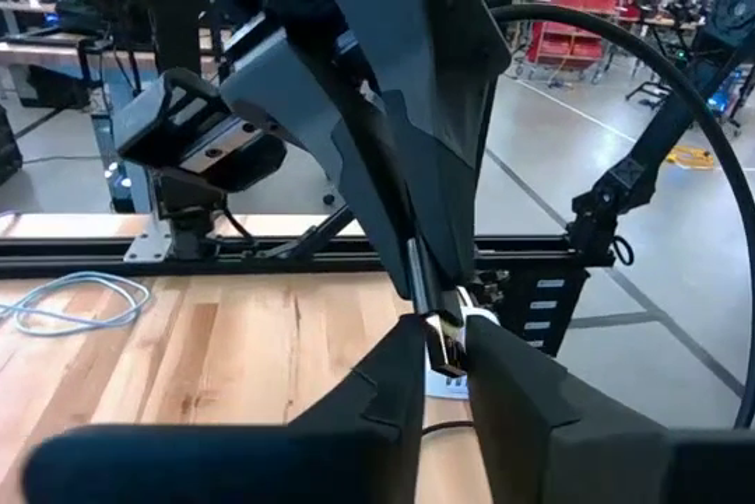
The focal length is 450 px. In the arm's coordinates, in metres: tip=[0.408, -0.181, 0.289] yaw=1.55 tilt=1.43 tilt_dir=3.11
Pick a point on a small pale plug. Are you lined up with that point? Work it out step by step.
Small pale plug: pixel (443, 340)
Spot straight below the gripper: (444, 334)
Gap right in the image ~ -0.001 m
Gap up in the image ~ -0.005 m
Image right, in the arm's axes = (cos(yaw), sin(yaw)) = (cos(1.55), sin(1.55)) = (0.021, 1.000)
Image up, in the arm's axes = (-sin(yaw), cos(yaw)) = (-1.000, 0.021)
Move = gap right * image right + gap up * image up = -0.001 * (0.021, 1.000) + (-0.005) * (-1.000, 0.021) = (0.005, -0.001) m
New position = tip + move = (0.408, -0.181) + (0.005, -0.001) = (0.413, -0.182) m
Distance to move = sqrt(0.005**2 + (-0.001)**2) = 0.005 m
Lined up (within 0.02 m)? 0.005 < 0.02, so yes
